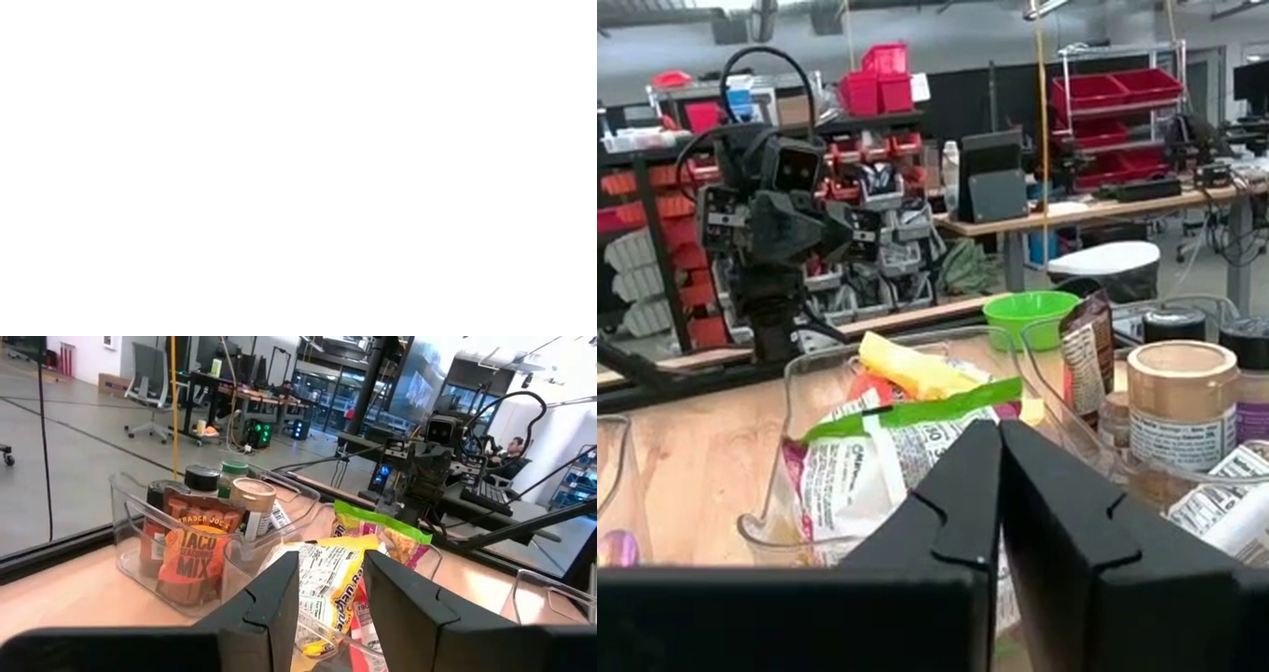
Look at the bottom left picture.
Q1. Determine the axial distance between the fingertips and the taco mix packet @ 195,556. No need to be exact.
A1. Roughly 16 cm ahead of the tips.

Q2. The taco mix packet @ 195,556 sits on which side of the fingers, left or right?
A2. Left, no doubt.

